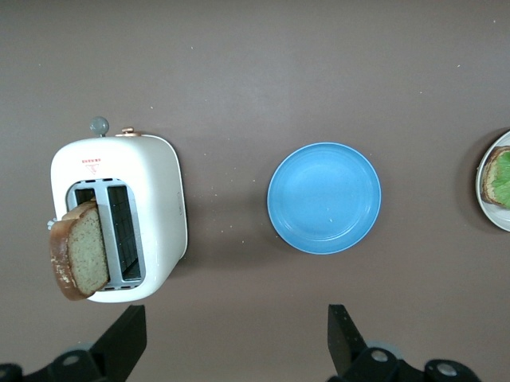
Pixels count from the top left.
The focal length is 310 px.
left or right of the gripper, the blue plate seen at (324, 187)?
right

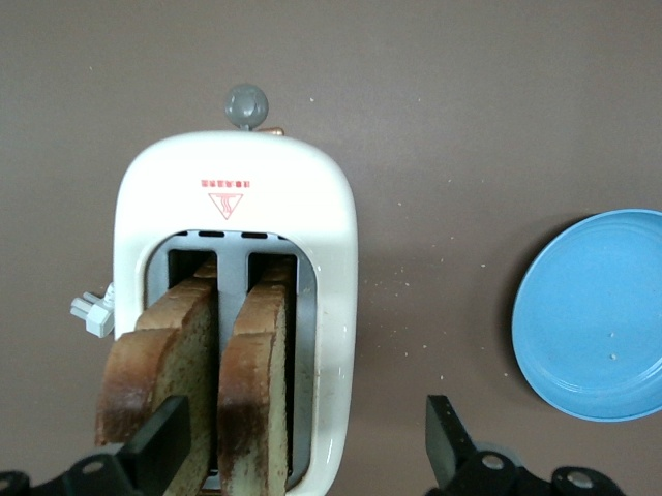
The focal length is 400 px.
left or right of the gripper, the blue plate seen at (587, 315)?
right

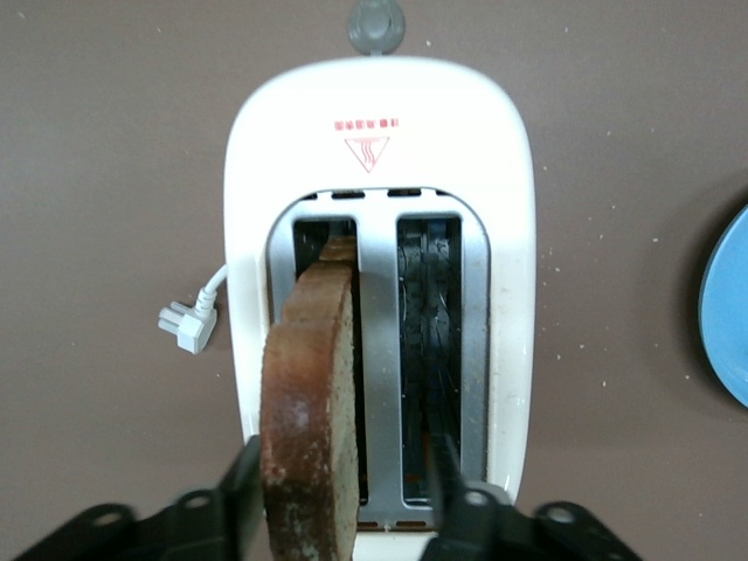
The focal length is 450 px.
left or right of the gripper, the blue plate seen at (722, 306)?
right

